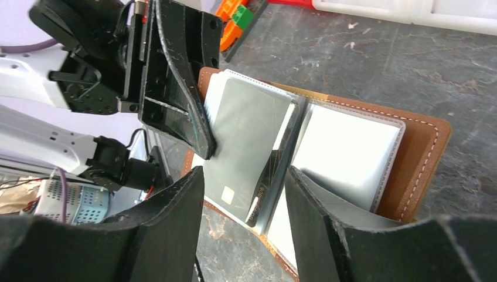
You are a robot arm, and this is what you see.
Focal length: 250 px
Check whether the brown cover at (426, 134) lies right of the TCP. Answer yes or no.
Yes

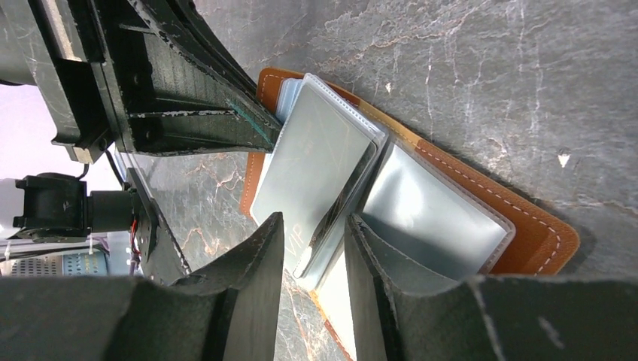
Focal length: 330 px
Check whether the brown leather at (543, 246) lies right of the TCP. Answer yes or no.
Yes

